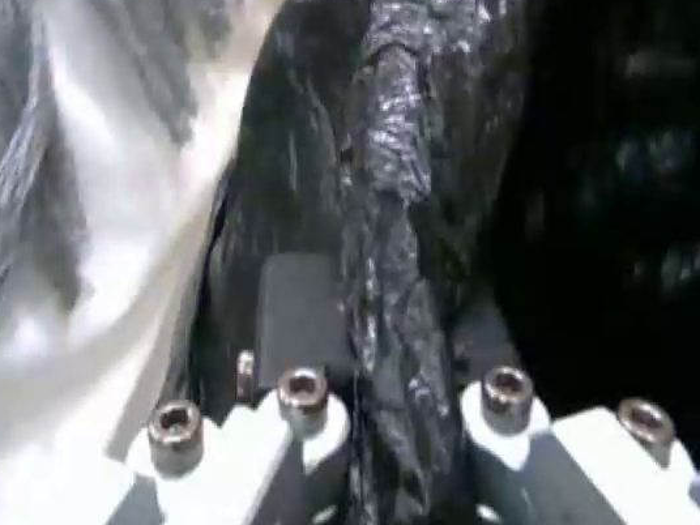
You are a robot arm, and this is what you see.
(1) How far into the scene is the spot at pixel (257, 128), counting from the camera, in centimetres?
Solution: approximately 14 cm
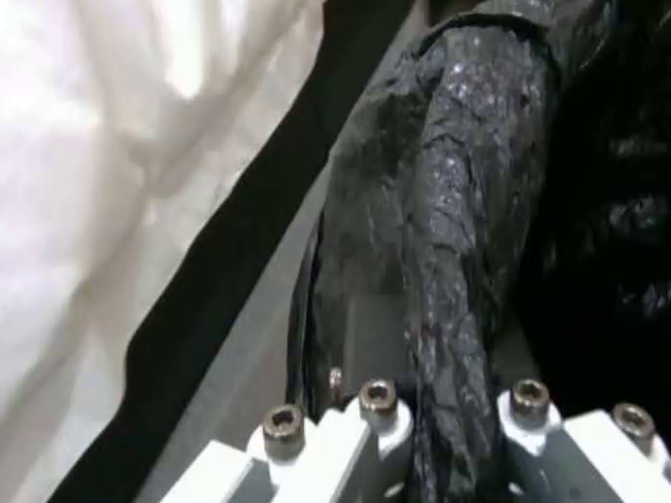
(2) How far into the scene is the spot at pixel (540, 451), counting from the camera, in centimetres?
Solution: approximately 8 cm
